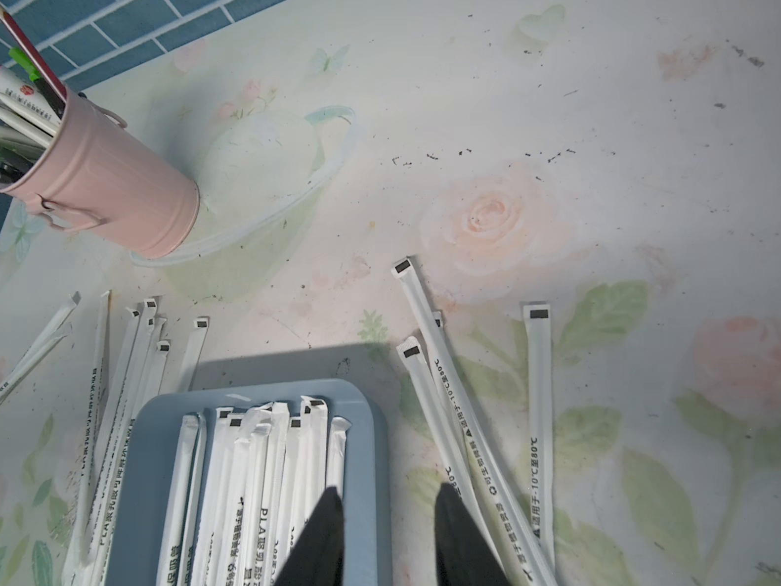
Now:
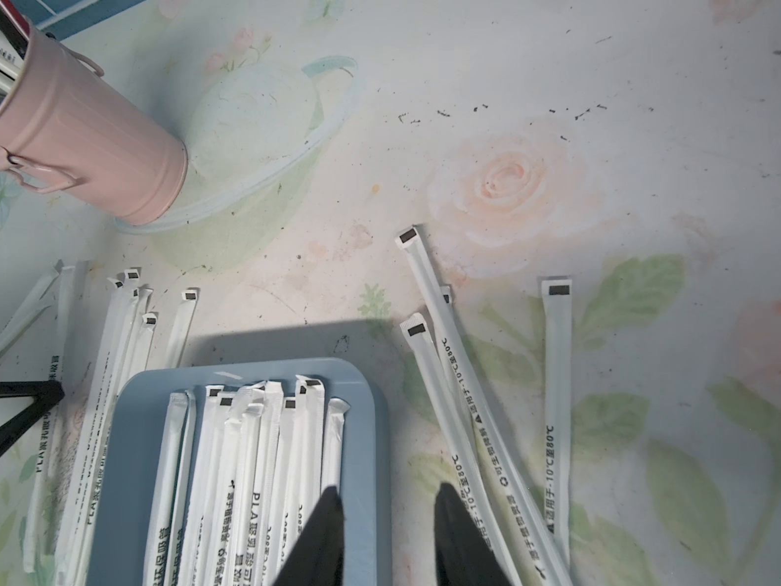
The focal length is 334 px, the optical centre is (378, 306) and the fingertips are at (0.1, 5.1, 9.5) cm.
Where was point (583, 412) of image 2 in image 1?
[563, 424]
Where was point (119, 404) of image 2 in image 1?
[134, 427]
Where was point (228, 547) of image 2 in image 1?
[237, 561]
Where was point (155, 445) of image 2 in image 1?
[168, 466]
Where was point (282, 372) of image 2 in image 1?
[287, 393]
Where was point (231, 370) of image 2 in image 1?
[241, 392]
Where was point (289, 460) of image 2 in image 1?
[295, 476]
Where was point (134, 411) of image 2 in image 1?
[148, 433]
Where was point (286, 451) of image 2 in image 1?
[292, 468]
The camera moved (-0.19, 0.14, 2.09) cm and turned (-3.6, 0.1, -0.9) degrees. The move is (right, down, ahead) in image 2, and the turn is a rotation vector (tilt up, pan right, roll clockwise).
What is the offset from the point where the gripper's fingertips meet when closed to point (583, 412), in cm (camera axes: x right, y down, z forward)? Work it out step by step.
Match in image 1: (563, 424)
Lens distortion: small
With the camera's turn undone = (563, 424) rotated by (3.6, -0.1, 0.9) degrees = (557, 404)
Parallax in x = 557 - 583 = -26 px
Pixels from centre = 557 - 378 = 179 px
Depth = (focal length * move right - pixels from centre * move ahead) / parallax = (334 * (-0.19) - 179 * 2.09) / (-26) = (-63.46 - 374.11) / (-26) = -437.57 / (-26) = 16.8 cm
Right of the camera ~ 10.3 cm
Down from the camera ~ 4.9 cm
From the fingertips = (right, down, depth) - fingertips = (10.3, 4.9, 16.8) - (0.1, 5.1, 9.5) = (10.2, -0.2, 7.3) cm
Between the fingers? no
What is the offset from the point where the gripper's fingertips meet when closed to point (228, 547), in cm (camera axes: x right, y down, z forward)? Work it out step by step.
Match in image 1: (237, 561)
Lens distortion: small
With the camera's turn undone = (237, 561) rotated by (3.6, -0.1, 0.9) degrees = (239, 527)
Parallax in y = 527 - 547 = -20 px
Pixels from centre = 527 - 306 = 221 px
Depth = (focal length * move down - pixels from centre * move ahead) / parallax = (334 * 0.14 - 221 * 2.09) / (-20) = (46.76 - 461.89) / (-20) = -415.13 / (-20) = 20.8 cm
Right of the camera ~ -9.4 cm
Down from the camera ~ 14.0 cm
From the fingertips = (right, down, depth) - fingertips = (-9.4, 14.0, 20.8) - (0.1, 5.1, 9.5) = (-9.5, 8.9, 11.3) cm
Between the fingers? no
